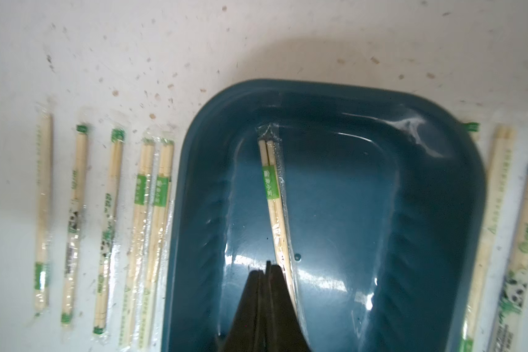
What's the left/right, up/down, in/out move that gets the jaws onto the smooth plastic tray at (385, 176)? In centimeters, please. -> 9.8 to the right, then 0.6 up, then 8.3 forward
